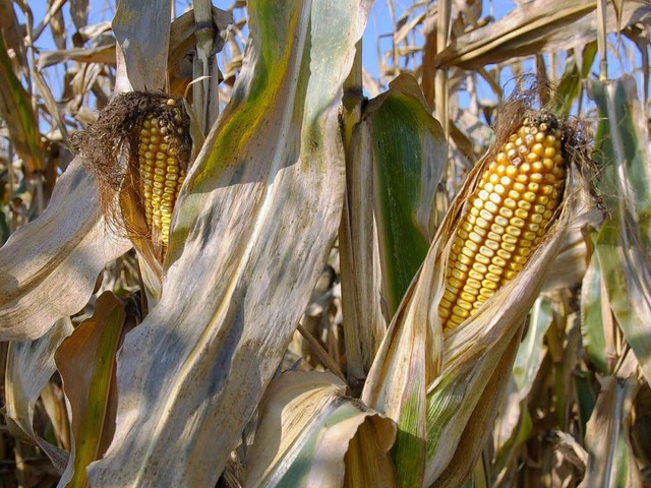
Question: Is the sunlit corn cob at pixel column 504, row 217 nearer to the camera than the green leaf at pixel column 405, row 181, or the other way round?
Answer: The sunlit corn cob

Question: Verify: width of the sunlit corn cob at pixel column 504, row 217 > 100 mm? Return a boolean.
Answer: False

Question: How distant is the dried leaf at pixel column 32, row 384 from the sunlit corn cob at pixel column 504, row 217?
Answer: About 386 mm

